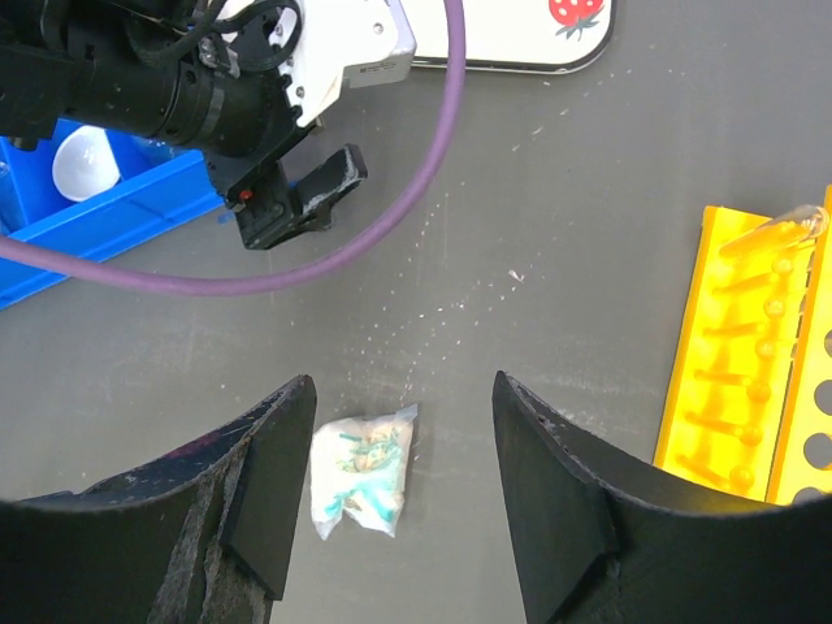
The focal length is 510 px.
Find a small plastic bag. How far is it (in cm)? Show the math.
Position in the image: (364, 475)
Edge pixels: (364, 419), (364, 527)
Size in the image = 527 − 419 = 108 px
Real size ≈ 7.9 cm
Distance = focal length × real size / size in the image = 510 × 7.9 / 108 = 37.3 cm
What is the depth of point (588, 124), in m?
0.416
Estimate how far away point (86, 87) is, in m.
0.210
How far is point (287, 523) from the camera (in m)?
0.116
